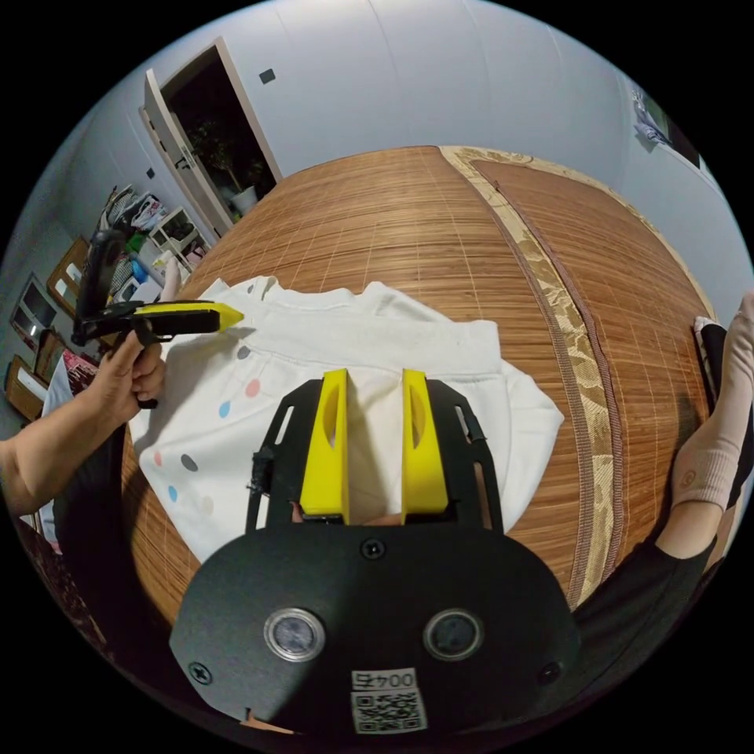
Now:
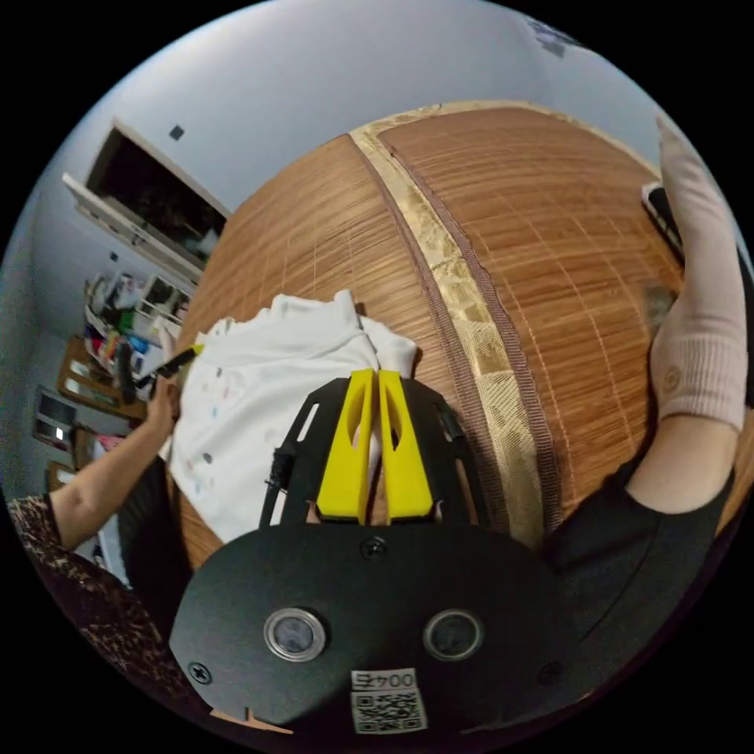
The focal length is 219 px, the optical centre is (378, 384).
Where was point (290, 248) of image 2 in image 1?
[377, 232]
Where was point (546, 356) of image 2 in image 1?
[631, 449]
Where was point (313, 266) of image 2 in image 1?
[417, 265]
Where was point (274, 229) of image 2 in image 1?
[350, 205]
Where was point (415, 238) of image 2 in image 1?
[543, 292]
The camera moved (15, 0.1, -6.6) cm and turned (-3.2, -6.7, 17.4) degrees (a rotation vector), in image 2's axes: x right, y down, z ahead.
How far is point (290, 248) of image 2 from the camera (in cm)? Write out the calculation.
Match in image 1: (377, 232)
Lens distortion: too large to triangulate
Estimated depth ≈ 42.1 cm
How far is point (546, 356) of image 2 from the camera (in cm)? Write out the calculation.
Match in image 1: (631, 449)
Lens distortion: too large to triangulate
Estimated depth ≈ 16.5 cm
